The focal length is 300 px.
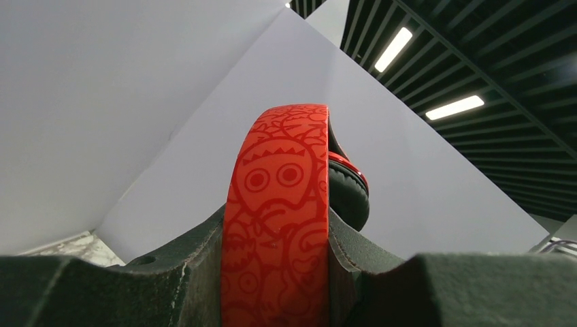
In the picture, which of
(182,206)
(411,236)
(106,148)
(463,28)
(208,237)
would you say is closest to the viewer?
(208,237)

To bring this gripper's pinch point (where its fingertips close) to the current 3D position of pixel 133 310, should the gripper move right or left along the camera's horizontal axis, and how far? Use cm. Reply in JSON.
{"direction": "left", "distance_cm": 2.1}

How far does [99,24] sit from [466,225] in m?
0.964

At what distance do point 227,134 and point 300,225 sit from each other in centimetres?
84.1

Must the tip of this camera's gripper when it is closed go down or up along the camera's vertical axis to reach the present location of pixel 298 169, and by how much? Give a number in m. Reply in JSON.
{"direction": "up", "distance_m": 0.018}

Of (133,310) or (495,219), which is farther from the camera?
(495,219)

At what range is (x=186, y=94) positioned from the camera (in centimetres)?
81.4

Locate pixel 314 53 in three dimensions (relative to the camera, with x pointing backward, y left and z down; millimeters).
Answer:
(-861, -66, -332)

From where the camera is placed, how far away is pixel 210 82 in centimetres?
86.7

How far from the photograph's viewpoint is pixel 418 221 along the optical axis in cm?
84.4

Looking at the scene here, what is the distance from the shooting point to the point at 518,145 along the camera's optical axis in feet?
8.779

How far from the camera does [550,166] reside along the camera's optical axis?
2570 millimetres

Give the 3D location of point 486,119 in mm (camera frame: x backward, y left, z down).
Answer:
(-2719, -1814, -440)

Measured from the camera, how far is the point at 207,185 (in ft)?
3.030

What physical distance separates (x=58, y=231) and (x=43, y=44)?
1.946 feet

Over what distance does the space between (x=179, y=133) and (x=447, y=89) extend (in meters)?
2.705

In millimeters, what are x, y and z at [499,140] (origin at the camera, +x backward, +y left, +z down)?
(-2839, -2021, -254)

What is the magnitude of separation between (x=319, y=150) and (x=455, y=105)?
324.3 centimetres

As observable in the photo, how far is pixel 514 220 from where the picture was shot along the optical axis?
816mm

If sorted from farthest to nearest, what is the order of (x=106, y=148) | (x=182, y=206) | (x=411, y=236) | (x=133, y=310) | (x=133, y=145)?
(x=182, y=206)
(x=411, y=236)
(x=133, y=145)
(x=106, y=148)
(x=133, y=310)

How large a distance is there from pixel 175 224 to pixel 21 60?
63.0 centimetres

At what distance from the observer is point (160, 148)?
0.921m

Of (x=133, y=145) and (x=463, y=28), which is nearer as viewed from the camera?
(x=133, y=145)

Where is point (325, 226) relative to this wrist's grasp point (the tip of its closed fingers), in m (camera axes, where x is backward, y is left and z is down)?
(0.050, -0.019, 0.001)

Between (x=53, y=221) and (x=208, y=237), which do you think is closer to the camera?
(x=208, y=237)

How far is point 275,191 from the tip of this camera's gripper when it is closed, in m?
0.045

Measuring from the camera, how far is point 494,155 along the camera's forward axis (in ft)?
10.266
